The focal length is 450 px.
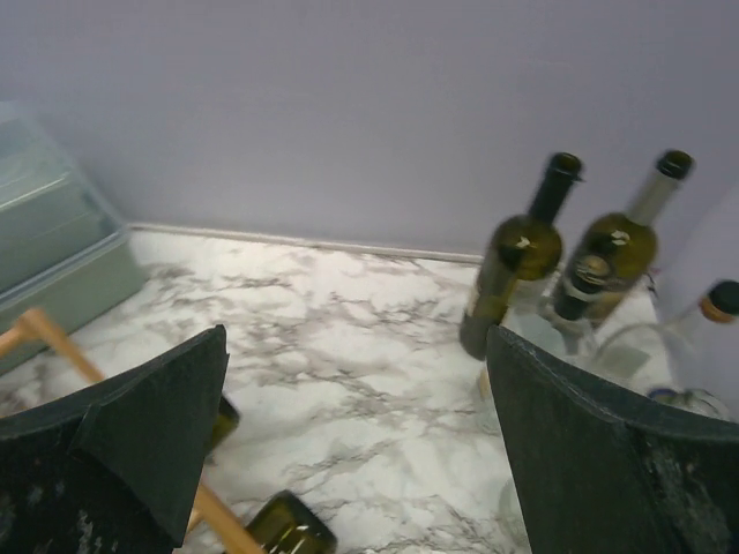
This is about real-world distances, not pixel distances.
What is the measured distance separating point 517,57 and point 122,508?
508mm

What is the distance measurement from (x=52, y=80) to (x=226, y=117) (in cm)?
21.0

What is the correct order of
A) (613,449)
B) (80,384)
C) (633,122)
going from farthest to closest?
(80,384) > (633,122) > (613,449)

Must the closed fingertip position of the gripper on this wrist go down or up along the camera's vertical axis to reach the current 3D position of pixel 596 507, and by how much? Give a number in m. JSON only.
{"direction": "down", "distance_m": 0.019}

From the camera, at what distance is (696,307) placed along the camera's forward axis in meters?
0.37

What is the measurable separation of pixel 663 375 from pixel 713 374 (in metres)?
0.06

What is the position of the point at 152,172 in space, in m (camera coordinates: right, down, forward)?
(-0.313, -0.153, 0.640)

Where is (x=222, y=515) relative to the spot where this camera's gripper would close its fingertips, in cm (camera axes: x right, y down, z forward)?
(-9.6, 13.9, 15.4)

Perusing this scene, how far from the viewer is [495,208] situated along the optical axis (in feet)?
2.06

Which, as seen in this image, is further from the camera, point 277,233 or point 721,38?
point 277,233

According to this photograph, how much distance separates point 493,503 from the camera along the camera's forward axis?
0.48 meters

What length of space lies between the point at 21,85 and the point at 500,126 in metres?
0.59

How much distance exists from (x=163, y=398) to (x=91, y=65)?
57.1 cm

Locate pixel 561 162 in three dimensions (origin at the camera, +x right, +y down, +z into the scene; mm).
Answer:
(157, -99, 376)

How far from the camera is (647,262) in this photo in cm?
44.9

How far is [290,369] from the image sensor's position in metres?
0.57

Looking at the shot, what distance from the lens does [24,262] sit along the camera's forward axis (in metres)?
0.48

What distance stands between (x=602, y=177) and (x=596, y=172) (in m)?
0.01

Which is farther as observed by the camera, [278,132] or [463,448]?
[278,132]

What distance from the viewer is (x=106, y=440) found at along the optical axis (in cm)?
8.3

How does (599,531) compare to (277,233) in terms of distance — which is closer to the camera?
(599,531)

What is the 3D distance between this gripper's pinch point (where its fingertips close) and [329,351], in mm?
448

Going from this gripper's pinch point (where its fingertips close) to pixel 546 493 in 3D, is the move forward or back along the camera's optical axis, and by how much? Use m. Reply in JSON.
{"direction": "back", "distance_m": 0.052}

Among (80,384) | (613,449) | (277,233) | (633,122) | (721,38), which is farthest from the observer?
(277,233)

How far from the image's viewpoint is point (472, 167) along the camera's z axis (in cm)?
58.1

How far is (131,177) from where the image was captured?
25.58 inches

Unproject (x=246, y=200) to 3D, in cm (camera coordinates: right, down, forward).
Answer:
(-18.6, -11.7, 66.3)
